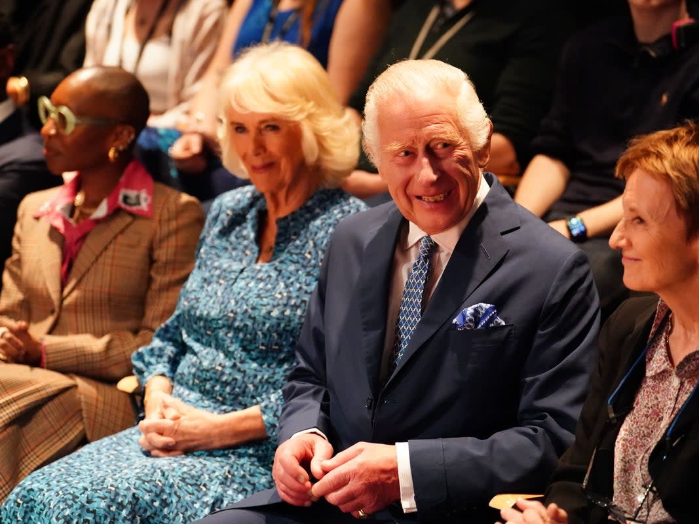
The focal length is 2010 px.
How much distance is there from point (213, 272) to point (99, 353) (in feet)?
2.22

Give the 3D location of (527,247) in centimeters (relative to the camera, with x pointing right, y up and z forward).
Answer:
(41, 3, 459)

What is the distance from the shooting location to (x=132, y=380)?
610 cm

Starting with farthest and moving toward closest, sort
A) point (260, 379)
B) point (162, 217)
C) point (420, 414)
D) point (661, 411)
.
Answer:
point (162, 217) → point (260, 379) → point (420, 414) → point (661, 411)

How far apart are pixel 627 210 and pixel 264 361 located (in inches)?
79.2

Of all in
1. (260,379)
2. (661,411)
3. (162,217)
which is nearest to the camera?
(661,411)

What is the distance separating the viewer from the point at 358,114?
7.82 metres

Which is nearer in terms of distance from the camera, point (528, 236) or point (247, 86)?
point (528, 236)

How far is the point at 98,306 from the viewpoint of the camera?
6706mm

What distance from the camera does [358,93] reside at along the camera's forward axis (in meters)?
7.86

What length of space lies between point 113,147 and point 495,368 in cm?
281

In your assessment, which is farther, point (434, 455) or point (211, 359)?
point (211, 359)

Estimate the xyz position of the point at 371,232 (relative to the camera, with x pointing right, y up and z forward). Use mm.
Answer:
(57, 74, 5106)

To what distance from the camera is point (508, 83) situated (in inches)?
279

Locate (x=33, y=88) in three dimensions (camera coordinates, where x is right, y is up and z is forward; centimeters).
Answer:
(-139, 77, 883)

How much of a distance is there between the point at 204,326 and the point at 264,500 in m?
1.17

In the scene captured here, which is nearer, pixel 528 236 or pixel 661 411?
pixel 661 411

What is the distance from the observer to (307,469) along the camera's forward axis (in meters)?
4.77

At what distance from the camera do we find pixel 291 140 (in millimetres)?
5972

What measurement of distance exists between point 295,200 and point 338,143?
0.21 metres

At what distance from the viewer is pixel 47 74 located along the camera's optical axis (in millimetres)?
9029

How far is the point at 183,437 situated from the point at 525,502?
1676mm

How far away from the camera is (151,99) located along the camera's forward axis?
8.99 metres
